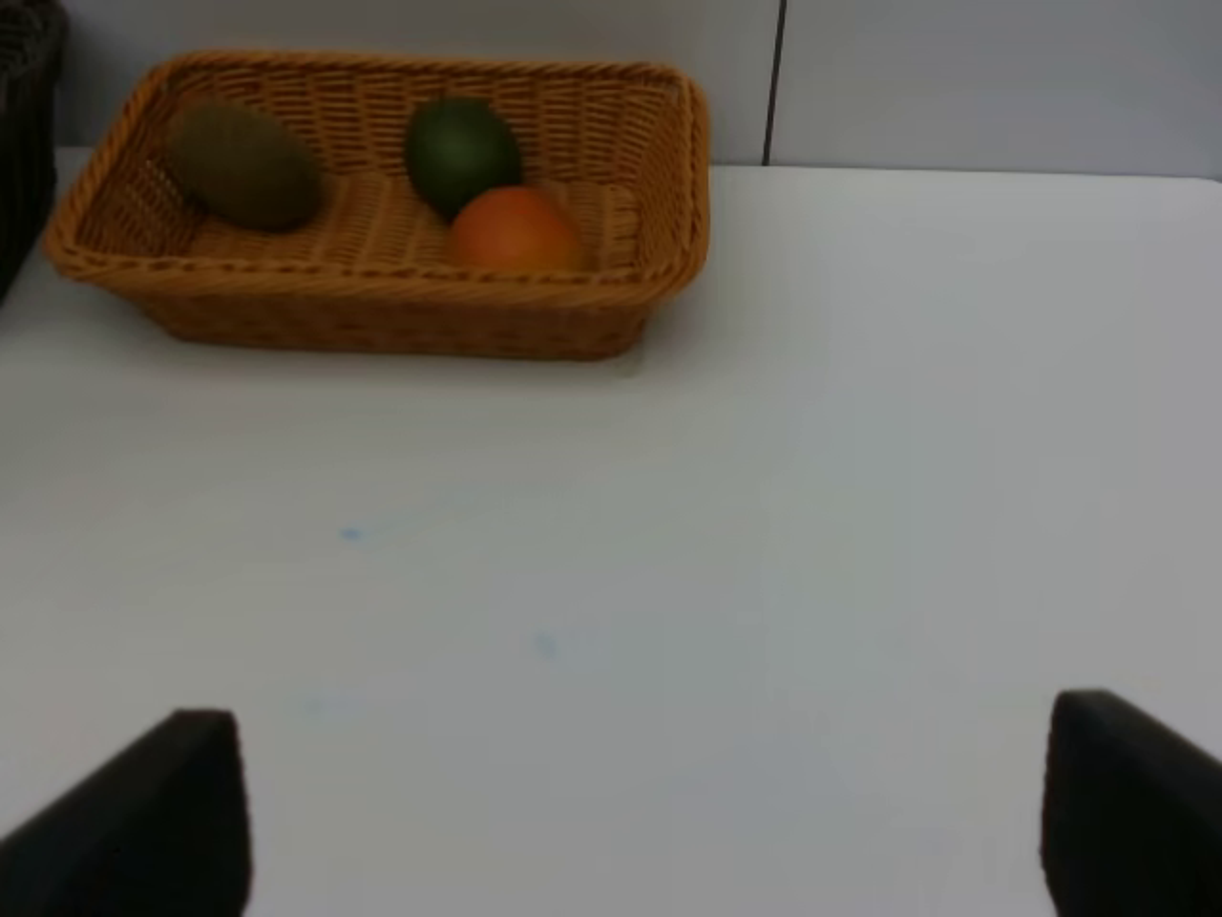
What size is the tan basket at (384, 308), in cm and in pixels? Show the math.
Actual size ≈ 29.7 cm
Edges: (65, 194), (708, 215)
Size in pixels = √((708 − 65)² + (215 − 194)²) = 643 px
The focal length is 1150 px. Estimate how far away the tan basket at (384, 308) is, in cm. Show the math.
Depth = focal length × actual size / size in pixels = 1150 × 29.7 / 643 = 53.1 cm
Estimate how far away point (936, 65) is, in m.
0.622
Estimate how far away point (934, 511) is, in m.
0.491
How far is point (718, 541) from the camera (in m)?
0.481
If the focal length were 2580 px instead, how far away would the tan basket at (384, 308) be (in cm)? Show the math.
Depth = focal length × actual size / size in pixels = 2580 × 29.7 / 643 = 119.2 cm
